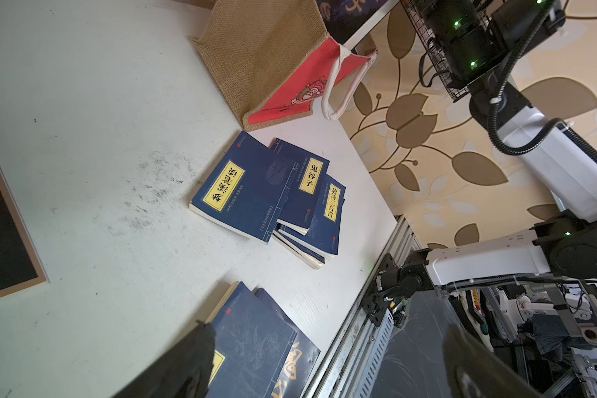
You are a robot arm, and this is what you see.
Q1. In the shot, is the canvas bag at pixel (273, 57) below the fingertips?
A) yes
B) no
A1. B

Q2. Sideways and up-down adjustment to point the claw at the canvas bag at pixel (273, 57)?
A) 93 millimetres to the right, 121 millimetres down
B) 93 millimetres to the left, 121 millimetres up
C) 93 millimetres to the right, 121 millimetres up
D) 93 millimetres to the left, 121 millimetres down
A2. B

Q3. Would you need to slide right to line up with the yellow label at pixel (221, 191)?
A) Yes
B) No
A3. B

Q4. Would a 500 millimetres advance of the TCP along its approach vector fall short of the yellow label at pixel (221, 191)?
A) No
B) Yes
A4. A

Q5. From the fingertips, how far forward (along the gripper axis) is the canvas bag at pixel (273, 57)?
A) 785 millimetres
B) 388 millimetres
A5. B

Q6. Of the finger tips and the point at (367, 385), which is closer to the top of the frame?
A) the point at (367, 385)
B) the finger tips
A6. B

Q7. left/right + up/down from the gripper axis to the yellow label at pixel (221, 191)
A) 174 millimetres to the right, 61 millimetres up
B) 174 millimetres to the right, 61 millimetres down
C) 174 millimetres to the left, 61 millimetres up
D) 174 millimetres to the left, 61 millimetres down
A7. D

